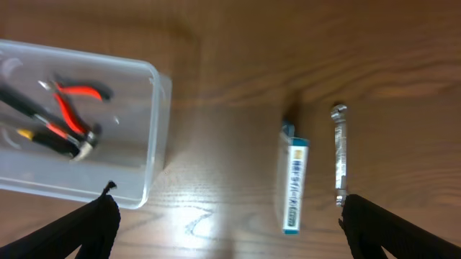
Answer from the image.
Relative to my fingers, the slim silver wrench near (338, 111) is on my right.
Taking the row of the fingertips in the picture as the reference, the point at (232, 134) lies above it.
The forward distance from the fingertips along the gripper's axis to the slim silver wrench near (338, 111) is 0.265 metres.
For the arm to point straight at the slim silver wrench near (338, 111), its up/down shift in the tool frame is 0.054 metres down.
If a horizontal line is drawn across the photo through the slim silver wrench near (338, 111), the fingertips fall below it.
